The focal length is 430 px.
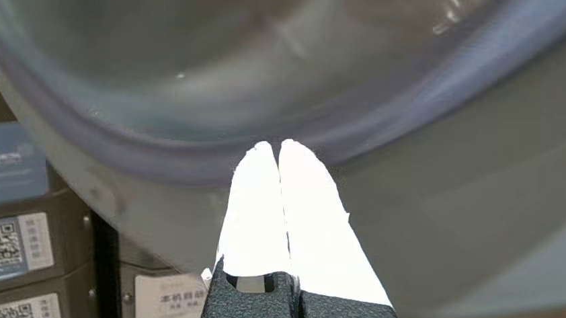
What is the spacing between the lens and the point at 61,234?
1.693 feet

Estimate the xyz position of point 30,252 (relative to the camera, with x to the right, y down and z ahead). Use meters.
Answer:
(-0.309, 0.114, 0.503)

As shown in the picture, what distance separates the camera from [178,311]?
25.36 inches

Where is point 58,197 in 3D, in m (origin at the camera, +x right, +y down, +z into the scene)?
(-0.265, 0.045, 0.490)

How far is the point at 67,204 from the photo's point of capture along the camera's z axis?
505 millimetres

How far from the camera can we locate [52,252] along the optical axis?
52.0cm

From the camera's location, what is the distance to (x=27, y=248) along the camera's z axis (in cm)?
49.8

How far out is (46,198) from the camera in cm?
48.1

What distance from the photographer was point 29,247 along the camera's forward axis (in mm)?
499

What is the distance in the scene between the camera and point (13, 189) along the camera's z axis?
45.4 centimetres

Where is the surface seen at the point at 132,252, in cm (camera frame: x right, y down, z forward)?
(-20.6, 12.7, 57.4)

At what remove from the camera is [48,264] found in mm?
525
